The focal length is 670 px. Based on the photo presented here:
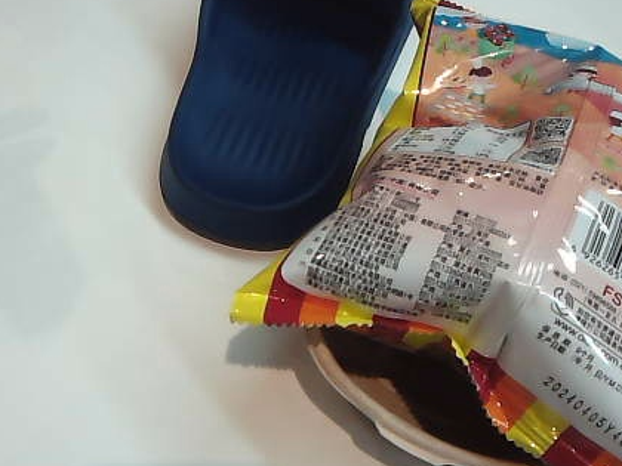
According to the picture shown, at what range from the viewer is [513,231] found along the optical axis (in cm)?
19.6

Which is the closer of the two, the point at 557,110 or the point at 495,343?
the point at 495,343

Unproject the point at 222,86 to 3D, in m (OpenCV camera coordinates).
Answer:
(-0.043, -0.071, 0.327)

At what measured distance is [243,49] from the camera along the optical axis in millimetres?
345

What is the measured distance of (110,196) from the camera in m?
0.316

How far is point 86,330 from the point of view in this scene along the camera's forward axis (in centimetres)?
27.5

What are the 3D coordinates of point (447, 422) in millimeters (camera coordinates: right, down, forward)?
(54, 74, 265)

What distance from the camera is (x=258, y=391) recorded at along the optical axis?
26.7cm

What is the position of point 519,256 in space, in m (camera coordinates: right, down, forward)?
(0.059, 0.007, 0.192)

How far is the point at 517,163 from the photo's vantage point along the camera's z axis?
214mm

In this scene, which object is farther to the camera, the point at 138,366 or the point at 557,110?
the point at 138,366

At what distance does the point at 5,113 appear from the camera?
34.0cm

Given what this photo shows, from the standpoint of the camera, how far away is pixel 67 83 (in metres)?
0.357

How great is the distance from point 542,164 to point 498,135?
0.091 ft

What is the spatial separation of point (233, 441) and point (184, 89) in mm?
166

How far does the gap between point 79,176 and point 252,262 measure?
9.5 cm

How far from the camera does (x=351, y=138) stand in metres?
0.318

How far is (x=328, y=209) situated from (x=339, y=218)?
0.298 ft

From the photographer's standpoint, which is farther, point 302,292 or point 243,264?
point 243,264

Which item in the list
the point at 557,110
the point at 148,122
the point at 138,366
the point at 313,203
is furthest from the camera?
the point at 148,122

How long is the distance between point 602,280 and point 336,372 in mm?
86

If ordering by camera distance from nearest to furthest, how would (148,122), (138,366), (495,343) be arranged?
(495,343), (138,366), (148,122)

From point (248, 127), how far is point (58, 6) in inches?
6.47
